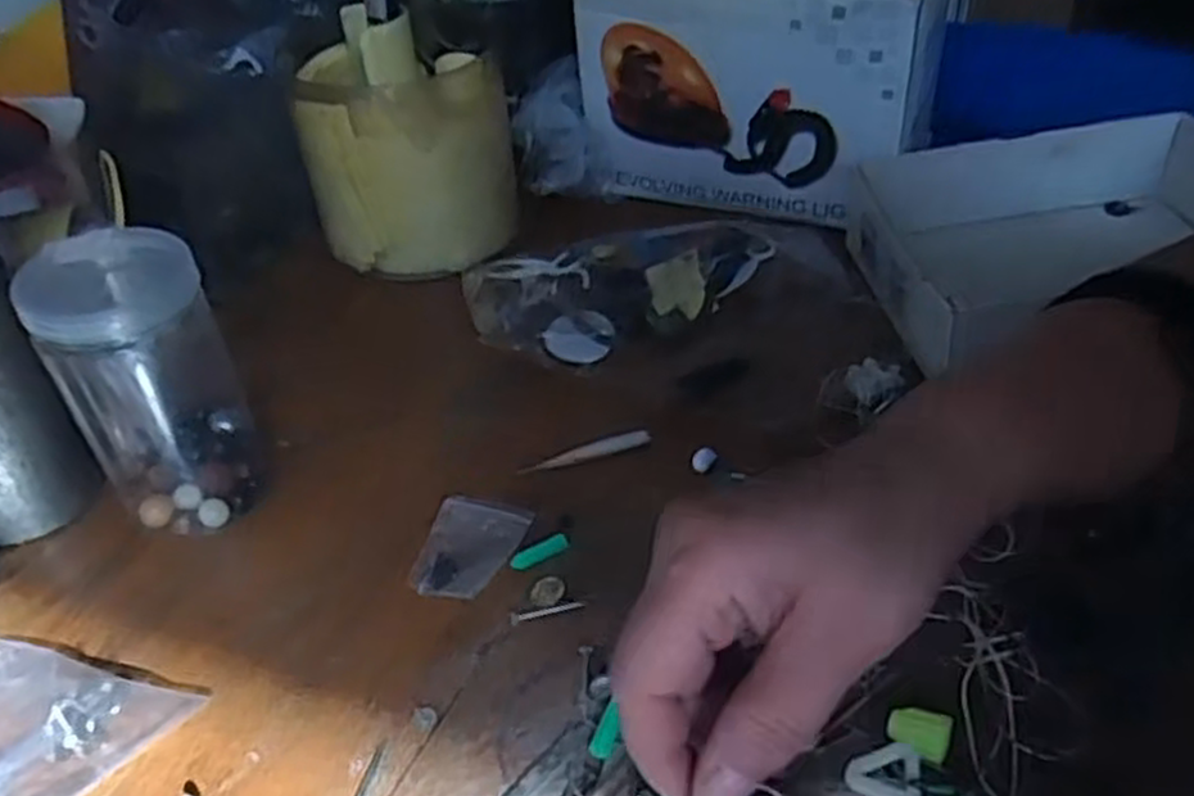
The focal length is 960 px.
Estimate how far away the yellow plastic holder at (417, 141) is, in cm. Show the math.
Edge pixels: (405, 11), (404, 280)
Actual span: about 15.9 cm
Span in the image = sqrt((405 - 404)^2 + (280 - 11)^2) = 269 px
Depth = focal length * actual span / span in the image = 960 * 15.9 / 269 = 56.7 cm
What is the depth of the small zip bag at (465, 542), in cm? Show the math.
Edge pixels: (489, 503), (447, 599)
Actual span: about 4.5 cm
Span in the image = sqrt((489 - 447)^2 + (599 - 503)^2) = 105 px
Depth = focal length * actual span / span in the image = 960 * 4.5 / 105 = 41.1 cm
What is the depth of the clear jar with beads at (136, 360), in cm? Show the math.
Edge pixels: (83, 231), (204, 531)
Actual span: about 13.7 cm
Span in the image = sqrt((204 - 83)^2 + (531 - 231)^2) = 323 px
Depth = focal length * actual span / span in the image = 960 * 13.7 / 323 = 40.7 cm
